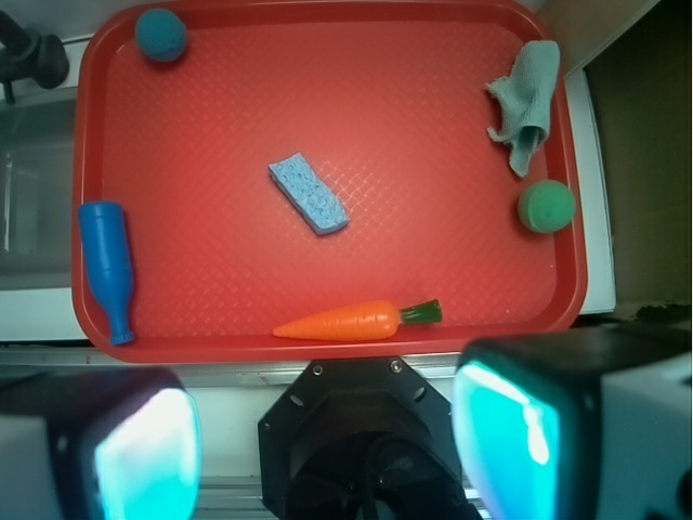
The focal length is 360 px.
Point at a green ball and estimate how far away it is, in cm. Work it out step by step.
Position in the image: (545, 206)
Edges: (518, 206), (575, 206)
Apparent size = 575 - 518 = 57 px
Real size ≈ 4.2 cm
Distance from the camera = focal length * real size / apparent size = 360 * 4.2 / 57 = 26.5 cm
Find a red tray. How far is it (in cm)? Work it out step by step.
Position in the image: (324, 64)
Edges: (74, 181), (578, 181)
Apparent size = 578 - 74 = 504 px
Real size ≈ 40.5 cm
Distance from the camera = focal length * real size / apparent size = 360 * 40.5 / 504 = 28.9 cm
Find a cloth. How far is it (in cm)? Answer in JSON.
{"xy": [527, 99], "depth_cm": 27.0}
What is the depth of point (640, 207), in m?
0.267
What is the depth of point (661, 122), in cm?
23.9
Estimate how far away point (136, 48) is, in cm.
29.6
